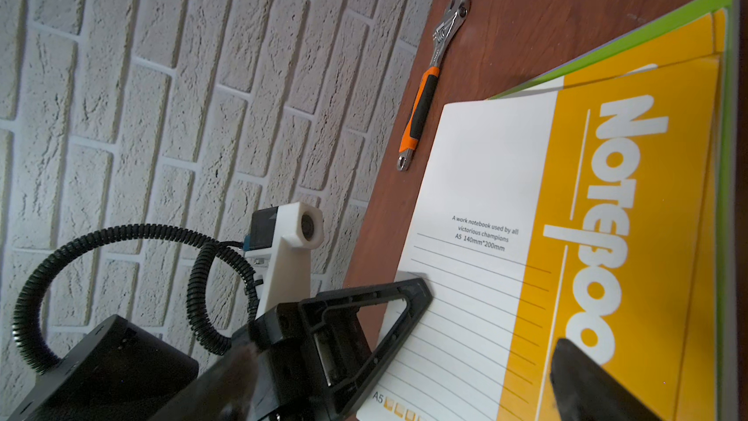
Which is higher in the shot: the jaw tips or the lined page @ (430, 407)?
The jaw tips.
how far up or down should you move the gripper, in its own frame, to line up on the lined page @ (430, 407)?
10.9 cm down.
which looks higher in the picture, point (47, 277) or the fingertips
Point (47, 277).
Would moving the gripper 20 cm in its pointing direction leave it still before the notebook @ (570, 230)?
No.
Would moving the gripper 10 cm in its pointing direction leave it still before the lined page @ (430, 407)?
No.
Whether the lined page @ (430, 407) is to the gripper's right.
Yes.
